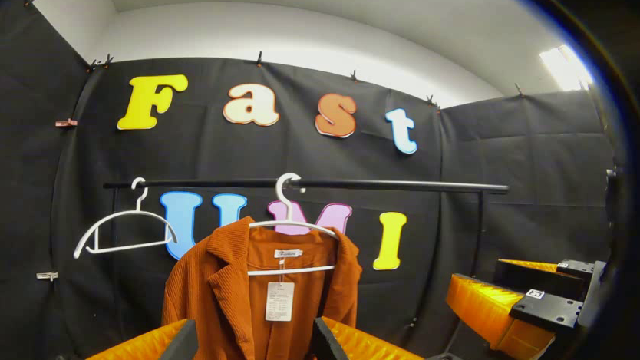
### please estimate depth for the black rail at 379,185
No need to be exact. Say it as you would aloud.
four hundred thirty-two millimetres

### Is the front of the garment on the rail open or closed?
It is open.

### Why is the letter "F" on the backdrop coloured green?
The letter "F" is not green; it is yellow.

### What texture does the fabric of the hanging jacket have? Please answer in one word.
Ribbed

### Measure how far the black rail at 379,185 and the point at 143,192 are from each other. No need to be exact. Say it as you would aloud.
five hundred seventy-five millimetres

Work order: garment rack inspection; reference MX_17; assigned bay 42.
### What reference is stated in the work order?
The stated reference is MX_17.

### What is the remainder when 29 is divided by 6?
The remainder is 5.

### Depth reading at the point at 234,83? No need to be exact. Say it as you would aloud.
one thousand thirty-four millimetres

